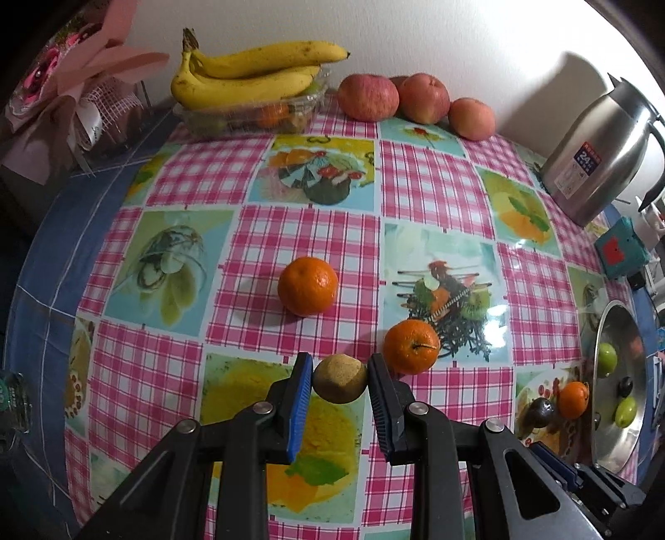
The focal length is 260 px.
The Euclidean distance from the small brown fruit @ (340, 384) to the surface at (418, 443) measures two inches.
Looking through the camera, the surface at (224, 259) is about eight inches away.
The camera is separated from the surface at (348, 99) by ten inches.
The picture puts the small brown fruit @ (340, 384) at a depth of four inches.
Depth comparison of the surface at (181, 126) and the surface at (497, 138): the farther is the surface at (497, 138).
